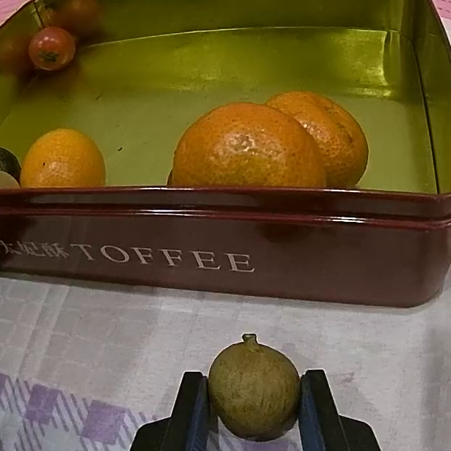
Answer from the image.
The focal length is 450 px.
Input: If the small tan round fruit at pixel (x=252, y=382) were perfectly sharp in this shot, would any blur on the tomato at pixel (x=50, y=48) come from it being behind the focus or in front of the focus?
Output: behind the focus
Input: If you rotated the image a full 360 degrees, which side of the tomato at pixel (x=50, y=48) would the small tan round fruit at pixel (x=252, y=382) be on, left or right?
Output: right
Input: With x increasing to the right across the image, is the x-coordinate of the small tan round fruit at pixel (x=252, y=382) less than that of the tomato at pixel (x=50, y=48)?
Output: no
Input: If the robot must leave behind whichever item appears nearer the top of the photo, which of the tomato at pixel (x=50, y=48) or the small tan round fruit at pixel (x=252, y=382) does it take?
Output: the small tan round fruit
